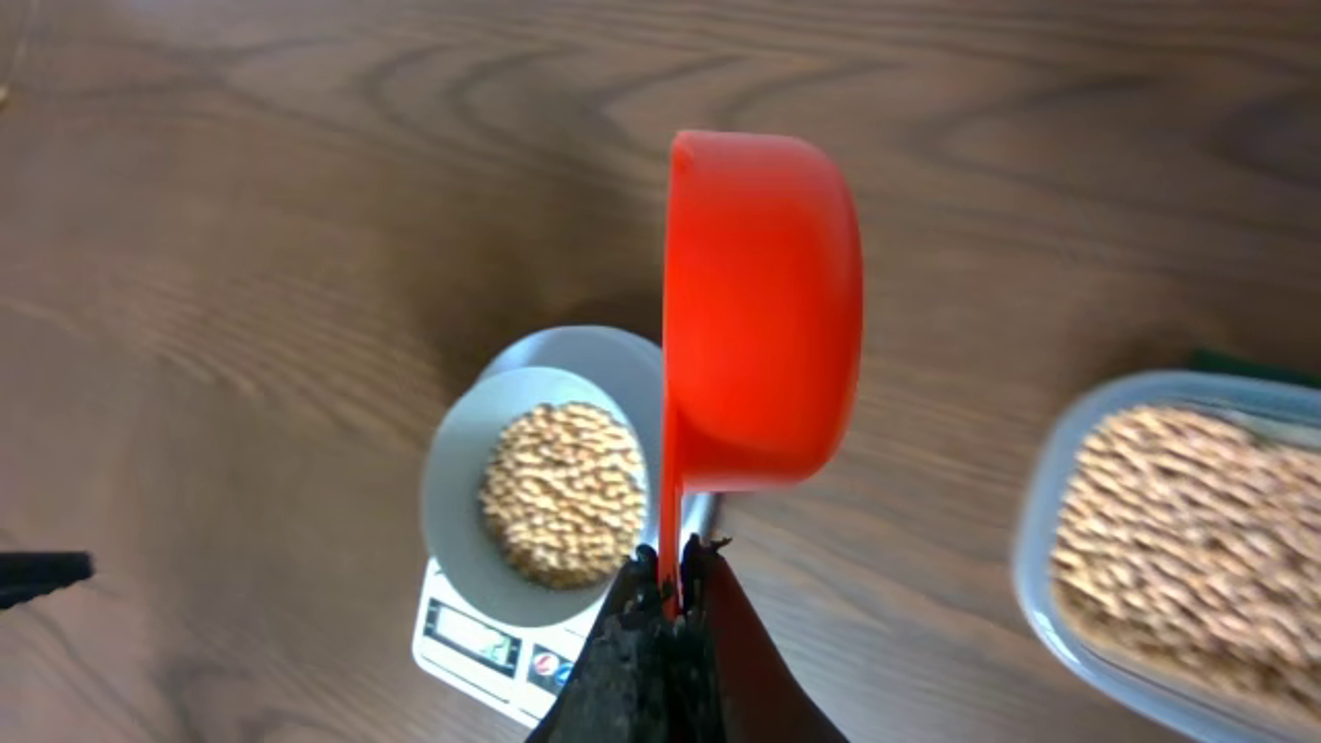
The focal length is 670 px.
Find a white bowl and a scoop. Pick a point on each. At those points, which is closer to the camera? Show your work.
White bowl: at (502, 595), depth ≈ 32.3 cm
Scoop: at (764, 250), depth ≈ 9.2 cm
Comparison: 9.2 < 32.3
Answer: scoop
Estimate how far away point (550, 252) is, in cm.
42.0
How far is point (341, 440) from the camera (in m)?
0.460
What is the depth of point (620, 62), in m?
0.422
